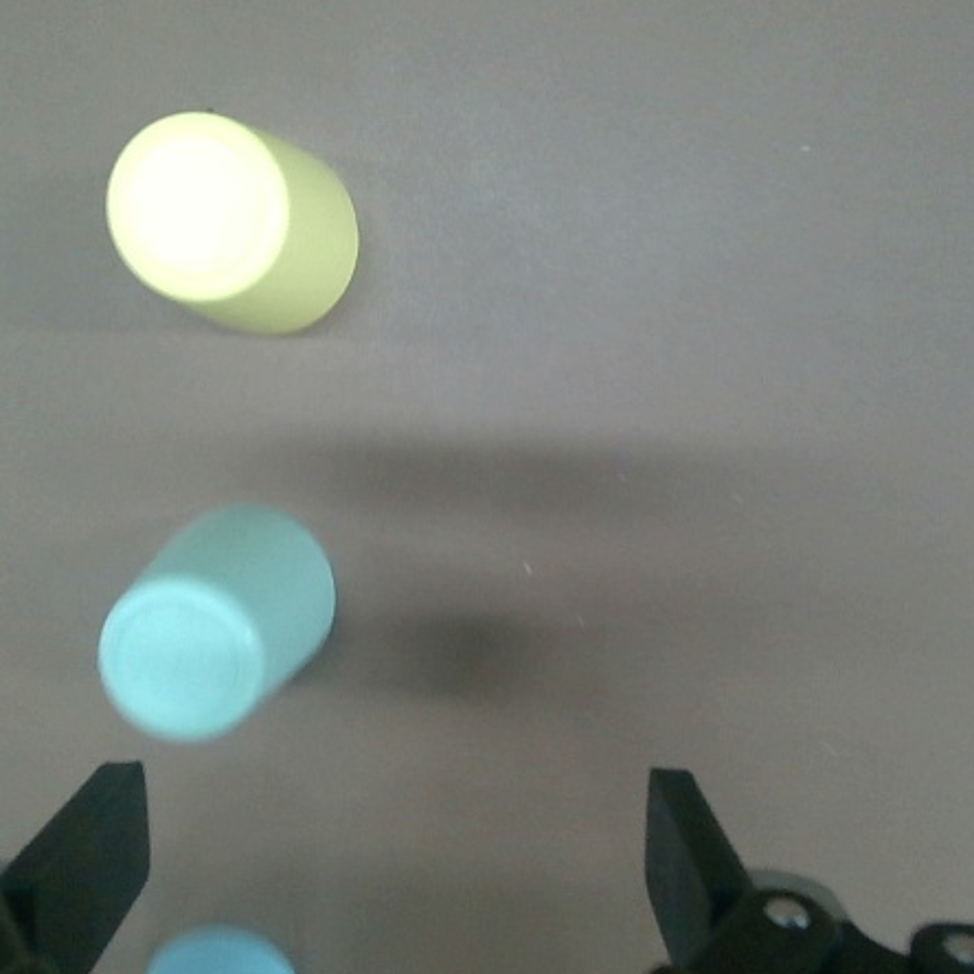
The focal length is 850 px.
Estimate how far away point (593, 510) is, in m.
0.353
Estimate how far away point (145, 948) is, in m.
0.390
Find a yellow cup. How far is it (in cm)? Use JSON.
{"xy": [229, 220], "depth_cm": 25.8}
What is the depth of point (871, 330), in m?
0.339
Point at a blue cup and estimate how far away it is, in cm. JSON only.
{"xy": [216, 968], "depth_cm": 37.5}
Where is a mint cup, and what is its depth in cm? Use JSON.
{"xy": [211, 626], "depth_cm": 27.8}
